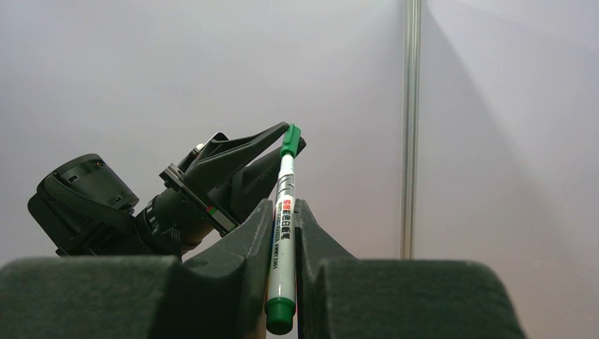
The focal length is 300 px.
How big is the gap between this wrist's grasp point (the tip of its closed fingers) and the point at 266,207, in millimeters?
20

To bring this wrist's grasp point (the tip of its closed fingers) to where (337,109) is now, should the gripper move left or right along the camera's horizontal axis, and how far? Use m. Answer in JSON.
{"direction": "right", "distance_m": 0.111}

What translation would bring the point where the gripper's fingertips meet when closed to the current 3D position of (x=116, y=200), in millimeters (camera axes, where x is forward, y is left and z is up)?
(118, 153, -9)

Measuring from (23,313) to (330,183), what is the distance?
30.07 inches

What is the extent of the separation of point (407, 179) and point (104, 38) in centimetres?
85.7

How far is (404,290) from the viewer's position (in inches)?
1.27

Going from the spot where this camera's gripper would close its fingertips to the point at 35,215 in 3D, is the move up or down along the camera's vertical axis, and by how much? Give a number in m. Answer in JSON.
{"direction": "down", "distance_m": 0.023}

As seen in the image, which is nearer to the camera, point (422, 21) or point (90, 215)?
point (90, 215)

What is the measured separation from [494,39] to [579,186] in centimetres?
34.9

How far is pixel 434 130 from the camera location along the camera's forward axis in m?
0.823

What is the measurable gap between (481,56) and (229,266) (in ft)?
2.700

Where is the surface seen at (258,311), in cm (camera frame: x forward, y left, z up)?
(8.8, 1.1, -4.2)

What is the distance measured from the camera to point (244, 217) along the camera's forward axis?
24.3 centimetres

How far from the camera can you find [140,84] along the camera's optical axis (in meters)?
0.704

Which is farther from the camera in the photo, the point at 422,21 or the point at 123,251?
the point at 422,21

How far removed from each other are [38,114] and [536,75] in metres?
1.064

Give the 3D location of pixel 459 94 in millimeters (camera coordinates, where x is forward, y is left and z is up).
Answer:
(753, -405, 182)

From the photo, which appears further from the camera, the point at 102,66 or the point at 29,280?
the point at 102,66

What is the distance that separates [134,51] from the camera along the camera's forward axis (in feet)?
2.308

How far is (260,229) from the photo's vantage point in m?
0.104

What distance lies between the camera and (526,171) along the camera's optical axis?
0.636 meters

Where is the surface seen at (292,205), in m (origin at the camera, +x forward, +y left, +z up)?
(0.138, 0.002, -0.017)

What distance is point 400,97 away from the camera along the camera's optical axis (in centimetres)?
86.0

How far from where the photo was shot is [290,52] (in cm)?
75.1

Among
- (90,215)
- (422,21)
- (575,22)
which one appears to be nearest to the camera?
(90,215)

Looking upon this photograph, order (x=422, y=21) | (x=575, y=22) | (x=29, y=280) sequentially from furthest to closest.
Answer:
(x=422, y=21), (x=575, y=22), (x=29, y=280)

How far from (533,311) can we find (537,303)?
2.0 centimetres
